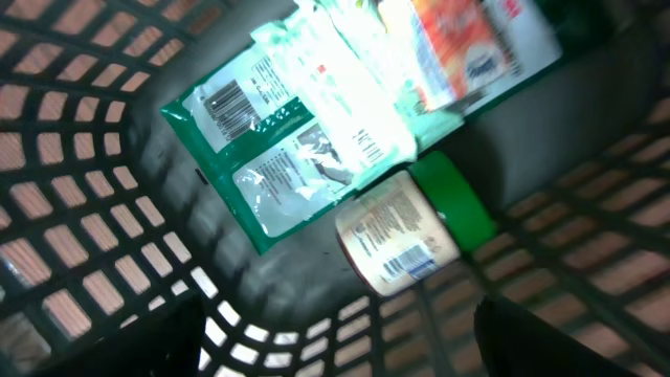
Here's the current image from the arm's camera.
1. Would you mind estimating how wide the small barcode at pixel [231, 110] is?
roughly 3 cm
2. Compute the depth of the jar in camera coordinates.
roughly 20 cm
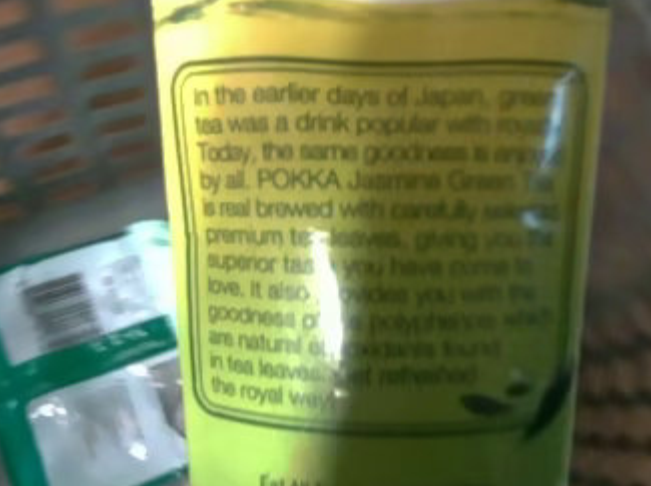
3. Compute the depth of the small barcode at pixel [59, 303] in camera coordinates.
roughly 34 cm
